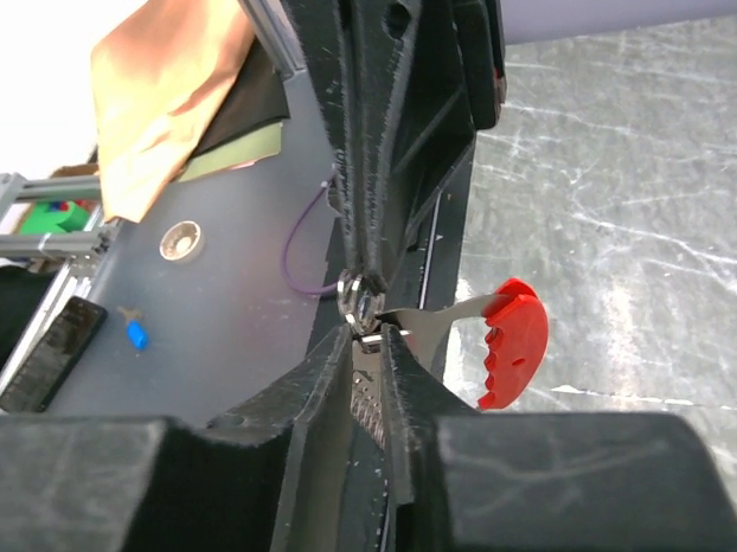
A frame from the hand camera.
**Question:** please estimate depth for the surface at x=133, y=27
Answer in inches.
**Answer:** Depth: 33.5 in.

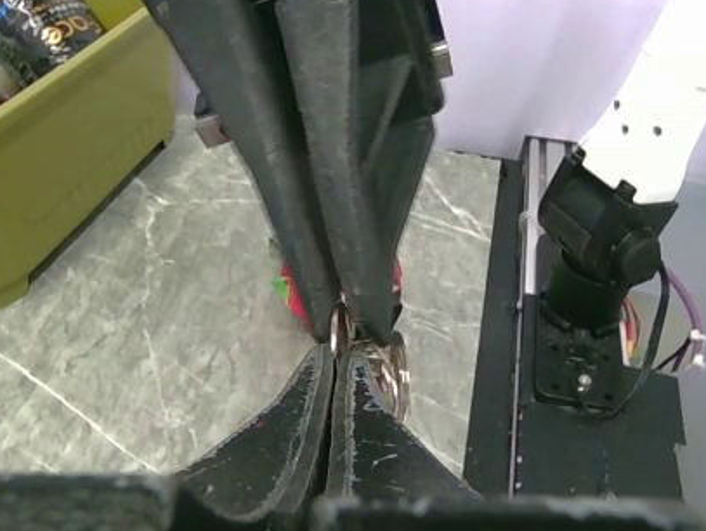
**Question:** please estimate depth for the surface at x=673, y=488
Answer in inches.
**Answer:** Depth: 18.0 in.

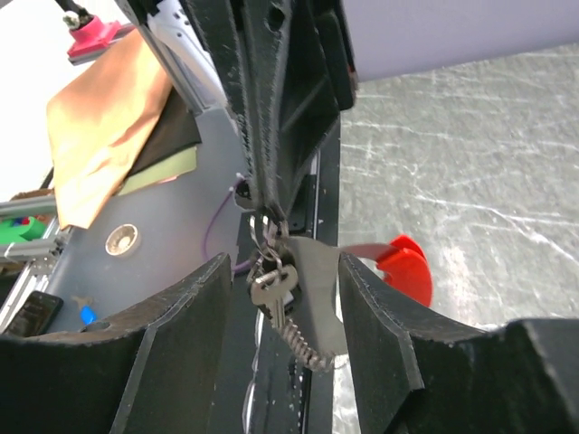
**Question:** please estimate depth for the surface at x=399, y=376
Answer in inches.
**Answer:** Depth: 2.4 in.

